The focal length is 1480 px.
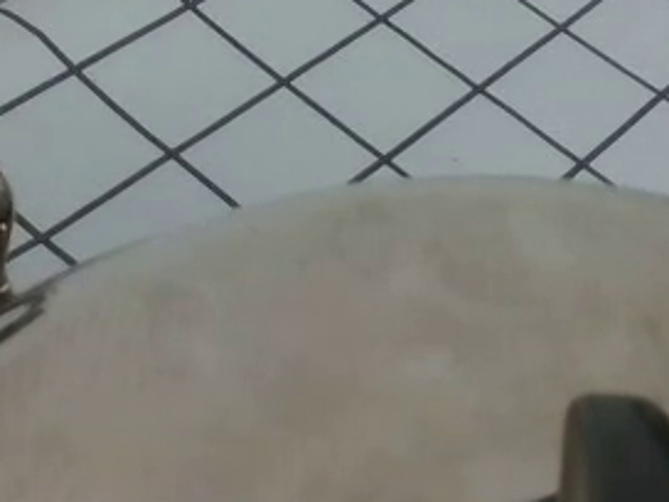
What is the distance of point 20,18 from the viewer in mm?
433

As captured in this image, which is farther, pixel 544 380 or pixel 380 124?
pixel 380 124

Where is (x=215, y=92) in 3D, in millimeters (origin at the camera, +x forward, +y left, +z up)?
(430, 35, 46)

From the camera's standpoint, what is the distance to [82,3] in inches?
17.43

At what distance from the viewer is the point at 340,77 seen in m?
0.446

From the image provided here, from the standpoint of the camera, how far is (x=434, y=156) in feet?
1.414

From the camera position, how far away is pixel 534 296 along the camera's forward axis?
184 millimetres

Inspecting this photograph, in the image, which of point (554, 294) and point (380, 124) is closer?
point (554, 294)

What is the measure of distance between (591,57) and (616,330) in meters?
0.307

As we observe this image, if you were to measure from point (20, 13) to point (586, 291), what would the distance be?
0.287m

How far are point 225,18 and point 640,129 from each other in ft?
0.435

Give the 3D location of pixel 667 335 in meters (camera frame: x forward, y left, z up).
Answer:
(0.184, -0.041, -0.010)

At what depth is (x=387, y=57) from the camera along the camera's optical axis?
45.6 centimetres

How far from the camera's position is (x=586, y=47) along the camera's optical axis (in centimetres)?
47.9

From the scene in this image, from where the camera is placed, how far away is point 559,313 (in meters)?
0.183

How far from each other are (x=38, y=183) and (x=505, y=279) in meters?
0.231
